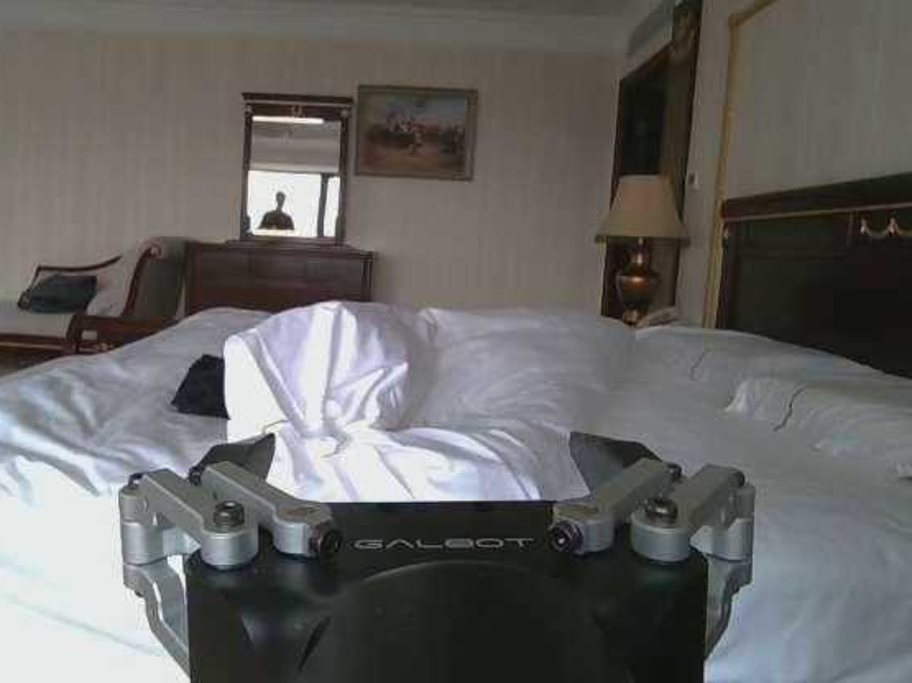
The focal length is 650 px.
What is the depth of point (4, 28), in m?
4.421
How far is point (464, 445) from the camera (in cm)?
86.2
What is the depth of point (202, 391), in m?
1.176
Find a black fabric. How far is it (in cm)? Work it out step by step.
Pixel: (59, 293)
Edges: (23, 293), (94, 293)
Size in the image = 94 - 23 = 71 px
Actual size ~ 42.9 cm
Distance = focal length * actual size / size in the image = 650 * 42.9 / 71 = 392.7 cm
